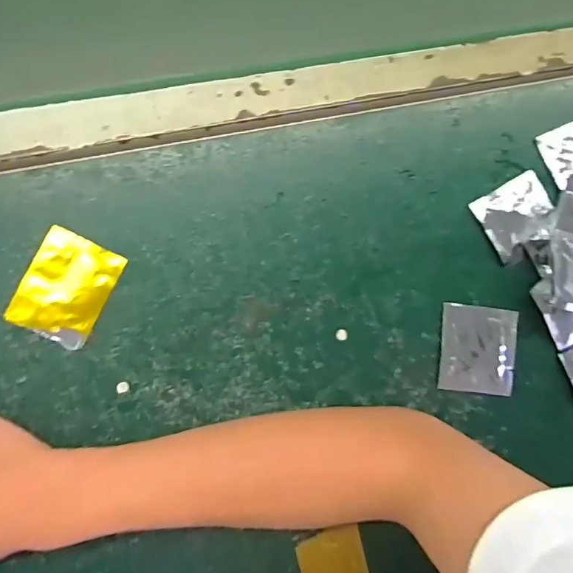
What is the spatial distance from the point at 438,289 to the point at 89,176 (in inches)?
11.54

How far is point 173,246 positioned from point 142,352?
3.22 inches

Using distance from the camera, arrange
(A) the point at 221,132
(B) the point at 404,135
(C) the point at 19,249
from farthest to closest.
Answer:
1. (B) the point at 404,135
2. (A) the point at 221,132
3. (C) the point at 19,249

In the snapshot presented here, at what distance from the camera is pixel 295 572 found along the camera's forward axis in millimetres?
376

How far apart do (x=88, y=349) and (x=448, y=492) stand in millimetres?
259

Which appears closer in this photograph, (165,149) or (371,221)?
(165,149)

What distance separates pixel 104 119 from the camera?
0.331m

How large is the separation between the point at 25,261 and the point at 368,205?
10.63 inches

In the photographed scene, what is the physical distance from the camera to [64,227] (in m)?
0.327

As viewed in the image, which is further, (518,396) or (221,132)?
(518,396)

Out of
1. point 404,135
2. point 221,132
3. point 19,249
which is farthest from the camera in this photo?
point 404,135

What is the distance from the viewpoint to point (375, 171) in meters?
0.387

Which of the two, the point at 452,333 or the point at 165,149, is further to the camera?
the point at 452,333

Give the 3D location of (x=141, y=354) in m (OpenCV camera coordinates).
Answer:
(-0.109, 0.049, 0.346)

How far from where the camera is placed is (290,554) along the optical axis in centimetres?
37.5

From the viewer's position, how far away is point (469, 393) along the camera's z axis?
0.408 metres

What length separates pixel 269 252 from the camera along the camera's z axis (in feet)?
1.194

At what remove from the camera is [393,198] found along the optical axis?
39.0 cm

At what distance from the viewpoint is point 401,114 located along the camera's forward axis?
0.389m

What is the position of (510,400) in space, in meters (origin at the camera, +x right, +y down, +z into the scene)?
(0.181, 0.089, 0.414)

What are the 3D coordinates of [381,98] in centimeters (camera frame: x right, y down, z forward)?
(7.9, -15.9, 38.0)

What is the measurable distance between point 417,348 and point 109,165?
285 mm

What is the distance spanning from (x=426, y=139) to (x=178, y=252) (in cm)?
22.9
